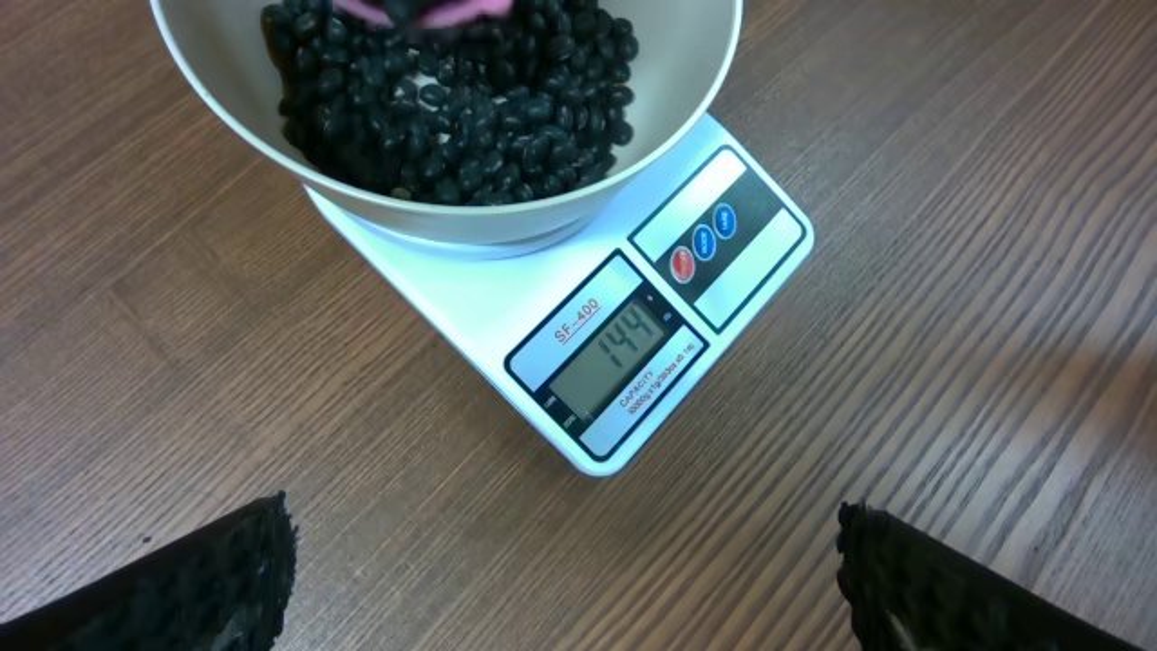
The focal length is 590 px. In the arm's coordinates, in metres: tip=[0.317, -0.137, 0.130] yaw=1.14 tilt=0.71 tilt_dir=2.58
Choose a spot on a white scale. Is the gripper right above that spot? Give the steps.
White scale: at (597, 322)
Where the gripper would land: (534, 498)
Gap right in the image ~ 0.023 m
Gap up in the image ~ 0.069 m
Image right, in the arm's axes = (cos(yaw), sin(yaw)) = (cos(1.14), sin(1.14)) = (0.418, 0.909)
Image up, in the arm's axes = (-sin(yaw), cos(yaw)) = (-0.909, 0.418)
Move = gap right * image right + gap up * image up = 0.023 * (0.418, 0.909) + 0.069 * (-0.909, 0.418) = (-0.053, 0.050) m
Goal = tip + move = (0.317, -0.137) + (-0.053, 0.050) = (0.264, -0.087) m
Distance to move = sqrt((-0.053)**2 + 0.050**2) = 0.073 m
Lined up (within 0.02 m)? 0.073 >= 0.02, so no
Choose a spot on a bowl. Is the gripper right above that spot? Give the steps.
Bowl: at (210, 28)
Where the gripper would land: (534, 498)
Gap right in the image ~ -0.102 m
Gap up in the image ~ 0.135 m
Image right, in the arm's axes = (cos(yaw), sin(yaw)) = (cos(1.14), sin(1.14)) = (0.418, 0.909)
Image up, in the arm's axes = (-sin(yaw), cos(yaw)) = (-0.909, 0.418)
Move = gap right * image right + gap up * image up = -0.102 * (0.418, 0.909) + 0.135 * (-0.909, 0.418) = (-0.165, -0.036) m
Goal = tip + move = (0.317, -0.137) + (-0.165, -0.036) = (0.152, -0.173) m
Distance to move = sqrt((-0.165)**2 + (-0.036)**2) = 0.169 m
Lined up (within 0.02 m)? 0.169 >= 0.02, so no
